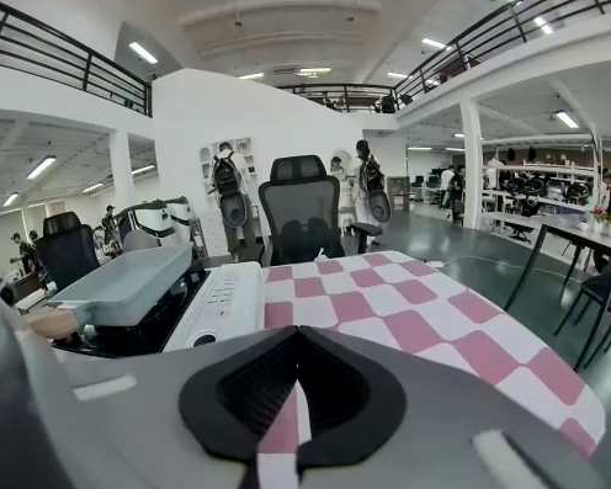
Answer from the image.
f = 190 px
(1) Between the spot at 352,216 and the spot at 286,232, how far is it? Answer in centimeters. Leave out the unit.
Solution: 227.8
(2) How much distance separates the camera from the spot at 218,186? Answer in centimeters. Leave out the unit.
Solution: 221.7
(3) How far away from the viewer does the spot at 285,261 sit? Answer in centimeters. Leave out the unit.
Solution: 119.1
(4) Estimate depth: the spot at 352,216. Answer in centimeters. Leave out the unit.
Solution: 320.3
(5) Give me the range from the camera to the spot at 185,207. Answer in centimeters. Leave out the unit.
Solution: 291.6
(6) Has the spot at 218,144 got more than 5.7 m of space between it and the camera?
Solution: No
